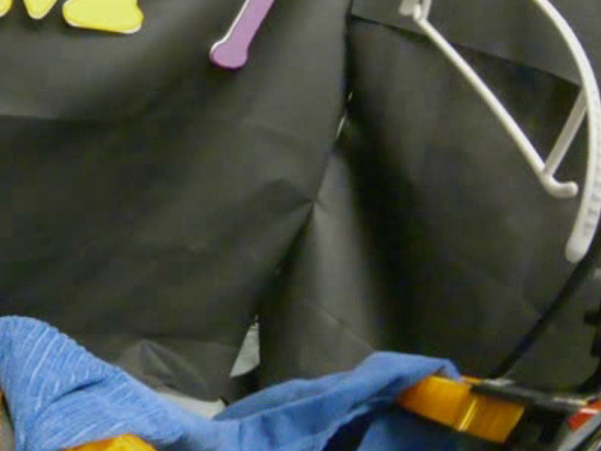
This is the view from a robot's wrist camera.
### For this image, determine the depth of the point at (390, 11). (in cm)
93.7

### camera to the point at (72, 117) longer than camera to the point at (76, 433)?
yes

### The point at (254, 173) — depth? (in cm)
101.1

### Estimate depth: the point at (307, 293). (in cm)
115.9

### Work out how far the point at (330, 179) is from the camera's viewpoint. (in cm)
114.5

